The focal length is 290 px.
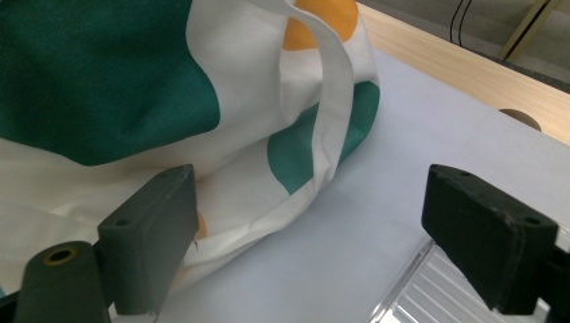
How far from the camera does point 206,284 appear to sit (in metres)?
0.223

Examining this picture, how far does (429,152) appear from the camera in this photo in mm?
277

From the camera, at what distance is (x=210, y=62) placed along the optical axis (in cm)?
15.8

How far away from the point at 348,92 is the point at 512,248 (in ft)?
0.456

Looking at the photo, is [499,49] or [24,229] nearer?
[24,229]

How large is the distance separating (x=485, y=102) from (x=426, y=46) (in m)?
0.110

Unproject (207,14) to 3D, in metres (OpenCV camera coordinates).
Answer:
(-0.038, -0.073, 0.145)

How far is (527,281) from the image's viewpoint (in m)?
0.066

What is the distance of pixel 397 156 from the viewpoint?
0.276 m

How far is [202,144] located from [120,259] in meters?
0.132

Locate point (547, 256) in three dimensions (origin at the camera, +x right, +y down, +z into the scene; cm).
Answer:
(5.8, 2.1, 6.4)

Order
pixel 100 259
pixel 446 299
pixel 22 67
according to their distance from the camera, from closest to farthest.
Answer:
pixel 100 259, pixel 22 67, pixel 446 299

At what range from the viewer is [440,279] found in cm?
21.5

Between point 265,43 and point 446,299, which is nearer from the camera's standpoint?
point 265,43

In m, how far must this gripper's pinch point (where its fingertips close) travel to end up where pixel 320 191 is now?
0.150

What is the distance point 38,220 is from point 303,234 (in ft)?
0.561

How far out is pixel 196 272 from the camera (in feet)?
0.653

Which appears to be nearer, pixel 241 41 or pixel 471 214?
pixel 471 214

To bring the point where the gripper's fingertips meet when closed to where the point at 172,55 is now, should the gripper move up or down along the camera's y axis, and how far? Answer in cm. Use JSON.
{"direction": "up", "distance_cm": 5.9}

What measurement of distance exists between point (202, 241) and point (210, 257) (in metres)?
0.013

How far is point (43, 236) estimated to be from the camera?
15.0 centimetres

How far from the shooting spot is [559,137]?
30.3 cm

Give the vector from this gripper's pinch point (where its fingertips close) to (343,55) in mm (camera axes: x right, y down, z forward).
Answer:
(25, -66, 53)

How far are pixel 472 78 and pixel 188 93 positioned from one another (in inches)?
13.75

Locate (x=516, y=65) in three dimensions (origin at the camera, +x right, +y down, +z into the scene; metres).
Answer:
(1.020, -0.420, 1.272)

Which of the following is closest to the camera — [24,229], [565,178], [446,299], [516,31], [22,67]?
[22,67]

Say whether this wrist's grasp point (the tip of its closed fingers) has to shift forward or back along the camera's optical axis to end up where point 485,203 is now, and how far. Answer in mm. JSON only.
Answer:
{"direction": "back", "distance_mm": 41}
